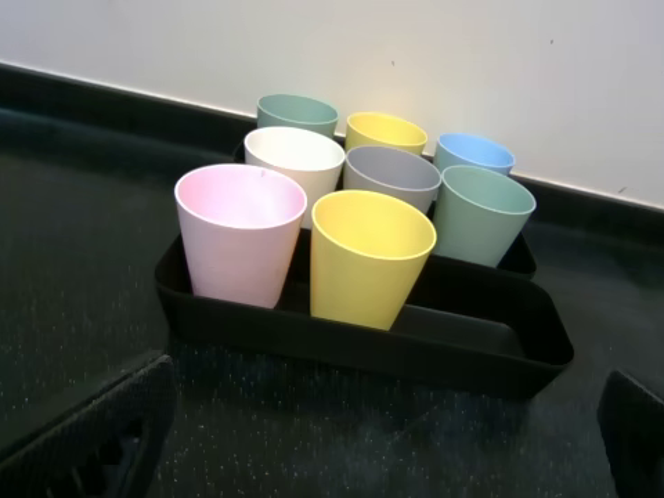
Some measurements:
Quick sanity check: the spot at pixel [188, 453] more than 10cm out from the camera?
yes
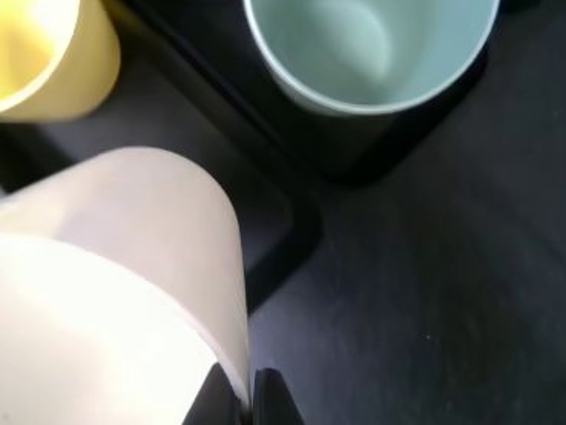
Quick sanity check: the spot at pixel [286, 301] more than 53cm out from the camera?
no
